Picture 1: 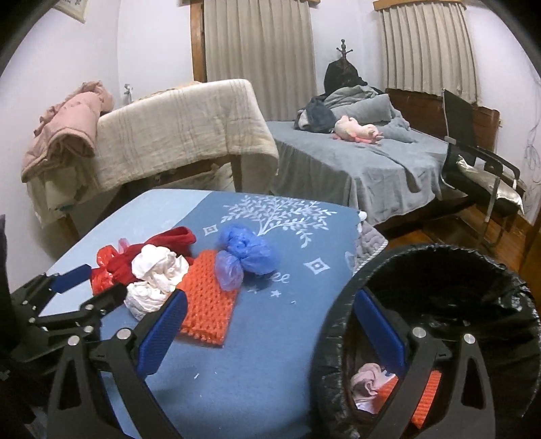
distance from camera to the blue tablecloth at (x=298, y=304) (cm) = 21
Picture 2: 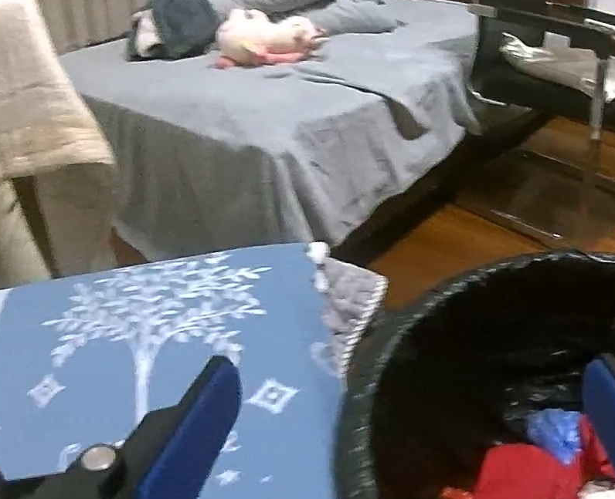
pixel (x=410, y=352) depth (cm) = 32
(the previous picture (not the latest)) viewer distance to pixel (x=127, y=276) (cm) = 20
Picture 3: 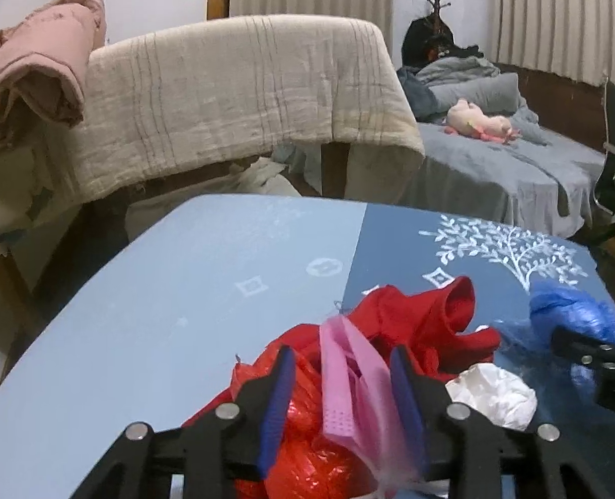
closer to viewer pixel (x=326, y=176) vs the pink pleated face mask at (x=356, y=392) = pink pleated face mask at (x=356, y=392)
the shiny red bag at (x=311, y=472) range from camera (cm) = 10
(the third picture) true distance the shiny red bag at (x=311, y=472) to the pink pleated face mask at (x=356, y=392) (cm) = 4
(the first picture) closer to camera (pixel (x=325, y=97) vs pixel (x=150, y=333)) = pixel (x=150, y=333)
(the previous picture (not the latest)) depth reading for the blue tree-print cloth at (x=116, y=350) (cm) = 36
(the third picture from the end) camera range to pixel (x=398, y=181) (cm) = 81
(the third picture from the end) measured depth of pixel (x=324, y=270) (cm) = 25
